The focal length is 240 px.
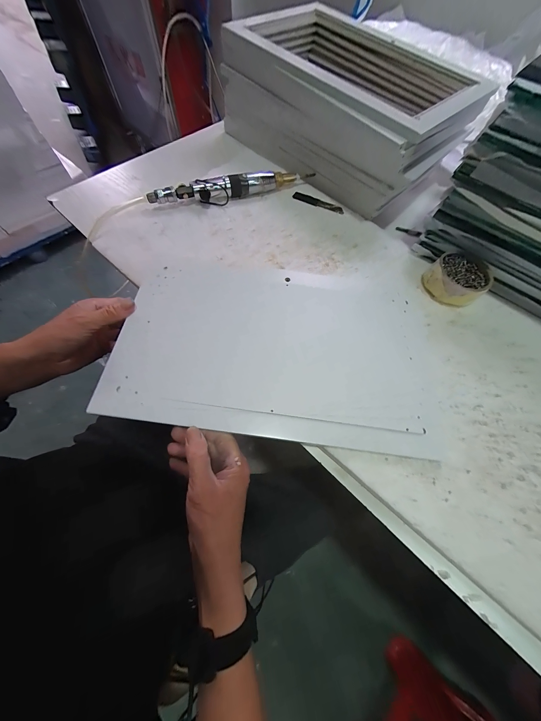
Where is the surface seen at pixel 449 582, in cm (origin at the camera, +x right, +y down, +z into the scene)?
(19.3, 23.9, 25.9)

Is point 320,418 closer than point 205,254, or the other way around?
point 320,418

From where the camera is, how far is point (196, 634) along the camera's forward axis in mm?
335

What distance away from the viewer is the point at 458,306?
391 millimetres

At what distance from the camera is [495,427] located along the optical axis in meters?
0.315

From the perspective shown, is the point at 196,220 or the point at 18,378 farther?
the point at 196,220

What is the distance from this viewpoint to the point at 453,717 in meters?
0.701

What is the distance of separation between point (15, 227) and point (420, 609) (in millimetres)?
2679

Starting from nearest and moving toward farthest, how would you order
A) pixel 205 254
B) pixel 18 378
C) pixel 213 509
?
1. pixel 213 509
2. pixel 18 378
3. pixel 205 254

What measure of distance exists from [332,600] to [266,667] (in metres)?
0.324

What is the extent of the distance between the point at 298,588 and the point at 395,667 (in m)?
0.380

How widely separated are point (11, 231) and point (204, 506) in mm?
1957

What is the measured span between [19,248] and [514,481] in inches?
83.41

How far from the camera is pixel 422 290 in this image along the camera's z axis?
39.9 centimetres

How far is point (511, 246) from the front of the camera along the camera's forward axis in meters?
0.354

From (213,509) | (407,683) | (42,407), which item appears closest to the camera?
(213,509)

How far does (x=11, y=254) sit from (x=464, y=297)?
79.28 inches

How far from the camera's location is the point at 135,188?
0.484 m

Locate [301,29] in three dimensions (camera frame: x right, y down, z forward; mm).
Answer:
(63, -671, 485)

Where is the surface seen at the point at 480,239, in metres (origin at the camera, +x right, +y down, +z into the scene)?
(0.326, -0.188, 0.373)

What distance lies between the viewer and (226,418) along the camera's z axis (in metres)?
0.284

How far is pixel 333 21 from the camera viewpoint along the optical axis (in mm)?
489

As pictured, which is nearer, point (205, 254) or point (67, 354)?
point (67, 354)
